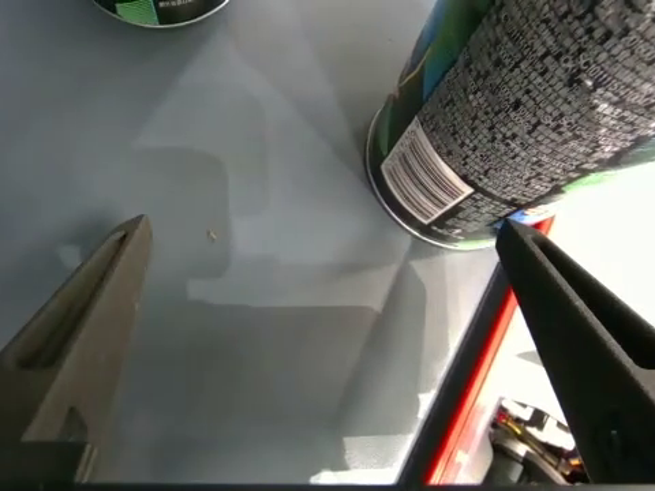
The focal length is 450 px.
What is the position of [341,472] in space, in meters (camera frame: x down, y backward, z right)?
(0.071, -0.138, 0.005)

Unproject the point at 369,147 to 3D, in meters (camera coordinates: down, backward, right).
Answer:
(-0.035, -0.164, 0.015)

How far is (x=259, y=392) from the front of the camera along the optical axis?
141 millimetres

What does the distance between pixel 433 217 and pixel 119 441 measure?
0.121m

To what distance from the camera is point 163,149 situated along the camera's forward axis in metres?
0.158

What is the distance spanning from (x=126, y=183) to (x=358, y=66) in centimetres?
9.9

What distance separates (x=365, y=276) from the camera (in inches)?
6.10

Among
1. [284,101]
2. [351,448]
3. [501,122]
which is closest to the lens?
[501,122]

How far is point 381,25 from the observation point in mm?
184

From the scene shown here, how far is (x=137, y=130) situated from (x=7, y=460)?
0.412 feet

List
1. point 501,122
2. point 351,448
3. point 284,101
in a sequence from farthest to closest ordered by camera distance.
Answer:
1. point 284,101
2. point 351,448
3. point 501,122

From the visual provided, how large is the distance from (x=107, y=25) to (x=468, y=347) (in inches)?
7.12

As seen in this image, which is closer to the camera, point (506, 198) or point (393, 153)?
point (506, 198)

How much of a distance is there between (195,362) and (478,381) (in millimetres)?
92

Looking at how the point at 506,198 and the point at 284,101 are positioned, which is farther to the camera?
the point at 284,101

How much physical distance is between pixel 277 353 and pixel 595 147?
0.103 meters

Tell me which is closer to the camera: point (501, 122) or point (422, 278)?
point (501, 122)

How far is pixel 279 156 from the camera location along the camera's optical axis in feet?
0.534

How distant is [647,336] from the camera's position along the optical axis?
9.0 cm

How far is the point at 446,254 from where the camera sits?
0.529 ft

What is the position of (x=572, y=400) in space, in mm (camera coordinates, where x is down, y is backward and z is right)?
(33, -98, 52)

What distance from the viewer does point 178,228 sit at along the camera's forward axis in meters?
0.151

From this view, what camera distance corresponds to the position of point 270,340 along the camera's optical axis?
0.478ft
